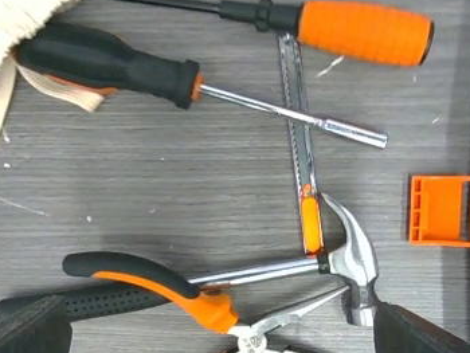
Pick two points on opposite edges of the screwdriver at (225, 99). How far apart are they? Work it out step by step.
Actual size ≈ 18.4 cm
Edge pixels: (30, 40), (382, 147)
Size in the image = √((382 − 30)² + (147 − 40)²) = 368 px
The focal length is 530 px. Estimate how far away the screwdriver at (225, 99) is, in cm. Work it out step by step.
Distance = focal length × actual size / size in the image = 530 × 18.4 / 368 = 26.5 cm
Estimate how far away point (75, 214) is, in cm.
29.8
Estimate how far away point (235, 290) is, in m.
0.30
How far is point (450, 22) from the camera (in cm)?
27.0
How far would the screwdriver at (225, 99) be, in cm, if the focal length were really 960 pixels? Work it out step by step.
Distance = focal length × actual size / size in the image = 960 × 18.4 / 368 = 48.0 cm
